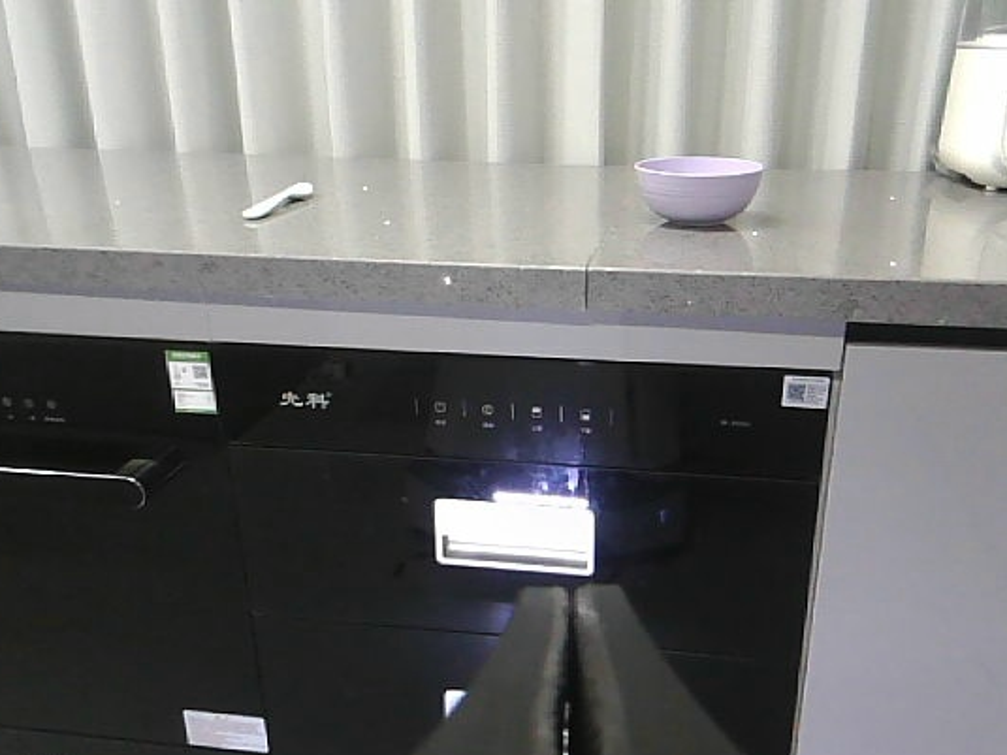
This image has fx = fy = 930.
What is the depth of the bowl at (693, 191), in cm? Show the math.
Physical size ≈ 11.3 cm
Opposite edges: (642, 191), (755, 191)
Size in the image = 755 − 642 = 113 px
Distance = focal length × physical size / size in the image = 930 × 11.3 / 113 = 93.0 cm
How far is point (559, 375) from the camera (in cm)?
87.1
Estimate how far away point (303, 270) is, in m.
0.85
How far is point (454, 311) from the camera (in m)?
0.85
